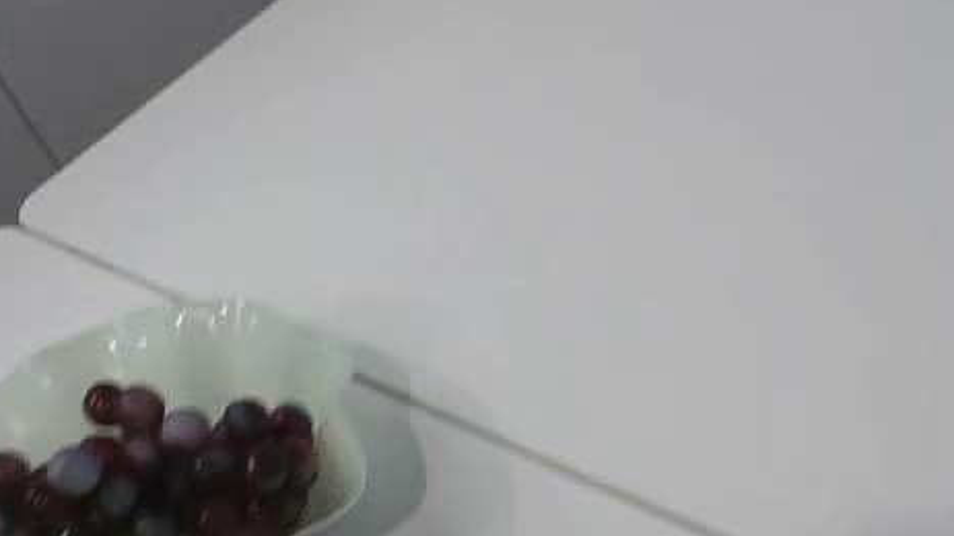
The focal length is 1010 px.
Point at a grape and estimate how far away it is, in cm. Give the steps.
Pixel: (77, 469)
Opposite edges: (63, 494), (85, 449)
Size in pixels = √((85 - 63)² + (494 - 449)²) = 50 px
Real size ≈ 1.7 cm
Depth = focal length · real size / size in pixels = 1010 · 1.7 / 50 = 34.3 cm
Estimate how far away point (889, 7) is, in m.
0.576
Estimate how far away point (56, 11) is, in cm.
108.0
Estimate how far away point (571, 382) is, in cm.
45.9
